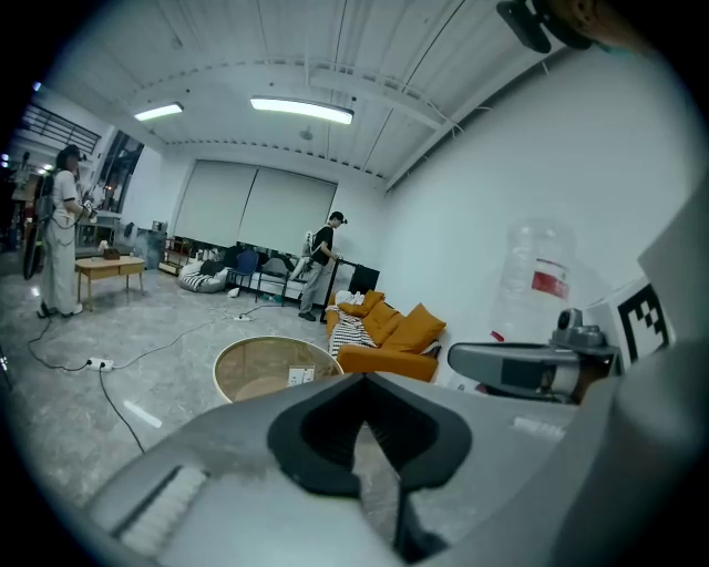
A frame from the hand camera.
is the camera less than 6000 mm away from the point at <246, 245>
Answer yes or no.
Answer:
Yes
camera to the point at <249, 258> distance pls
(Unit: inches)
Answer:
111.2 in
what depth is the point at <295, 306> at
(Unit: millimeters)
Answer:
2905 mm
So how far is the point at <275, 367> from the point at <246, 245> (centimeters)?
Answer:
297.8 cm
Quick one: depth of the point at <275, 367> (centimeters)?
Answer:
88.5 cm
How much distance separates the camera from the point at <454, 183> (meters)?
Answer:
1.201 m
